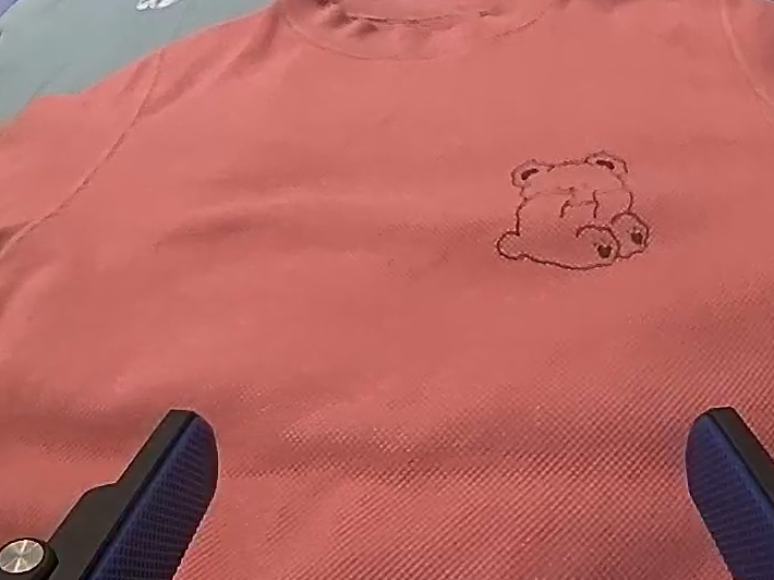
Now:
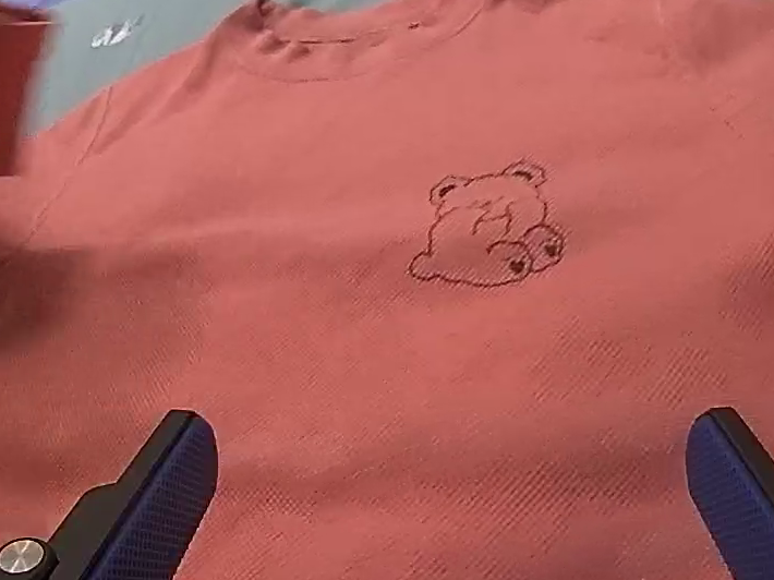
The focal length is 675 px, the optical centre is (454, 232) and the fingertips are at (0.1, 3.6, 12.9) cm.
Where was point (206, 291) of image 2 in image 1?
[277, 259]
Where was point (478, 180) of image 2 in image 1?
[560, 166]
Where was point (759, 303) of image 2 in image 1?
out of view
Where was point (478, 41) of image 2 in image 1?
[550, 34]
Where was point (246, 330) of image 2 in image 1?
[322, 301]
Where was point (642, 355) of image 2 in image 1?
[732, 342]
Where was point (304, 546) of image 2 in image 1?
[390, 517]
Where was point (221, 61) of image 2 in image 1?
[284, 32]
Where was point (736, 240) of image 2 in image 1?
out of view
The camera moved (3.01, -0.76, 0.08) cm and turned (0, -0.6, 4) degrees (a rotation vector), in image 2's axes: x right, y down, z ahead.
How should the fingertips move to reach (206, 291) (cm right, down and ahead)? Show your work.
Same point in image 1: (277, 259)
Lens distortion: too large to triangulate
Estimated depth ≈ 22.7 cm
Right of the camera ≈ -8.8 cm
Down from the camera ≈ 2.1 cm
From the fingertips = (right, down, depth) - fingertips = (-8.8, 2.1, 22.7) - (0.1, 3.6, 12.9) = (-8.9, -1.5, 9.8) cm
Between the fingers? no
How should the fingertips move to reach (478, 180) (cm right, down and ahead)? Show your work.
Same point in image 1: (560, 166)
Lens distortion: small
Without the rotation = (560, 166) rotated by (0, 0.6, -4) degrees = (562, 158)
Parallax in x = 562 - 478 = 84 px
Pixels from centre = 562 - 454 = 108 px
Depth = (focal length × move right - pixels from centre × move ahead) / parallax = (675 × 3.01 - 108 × 0.08) / 84 = (2031.75 - 8.64) / 84 = 2023.11 / 84 = 24.1 cm
Right of the camera = (x - centre x) × depth / focal length = (478 - 454) × 24.1 / 675 = 0.9 cm
Down from the camera = (y - centre y) × depth / focal length = (180 - 232) × 24.1 / 675 = -1.9 cm
From the fingertips = (right, down, depth) - fingertips = (0.9, -1.9, 24.1) - (0.1, 3.6, 12.9) = (0.8, -5.5, 11.2) cm
Between the fingers? no
